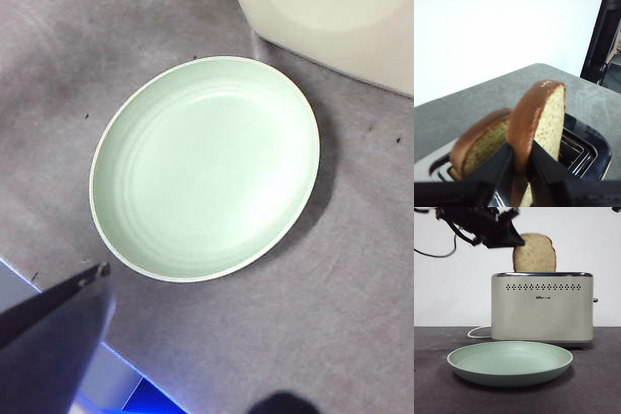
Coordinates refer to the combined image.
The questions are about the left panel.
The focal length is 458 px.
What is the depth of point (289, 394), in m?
0.317
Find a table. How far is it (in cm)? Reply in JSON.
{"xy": [399, 217], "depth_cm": 34.2}
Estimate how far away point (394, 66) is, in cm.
33.3
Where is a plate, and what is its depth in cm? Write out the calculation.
Pixel: (204, 167)
Opposite edges: (116, 257), (292, 82)
Span in pixels = sqrt((292 - 116)^2 + (257 - 82)^2) = 248 px
True span ≈ 19.7 cm
Distance = focal length * true span / span in pixels = 458 * 19.7 / 248 = 36.4 cm
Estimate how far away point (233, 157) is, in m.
0.387
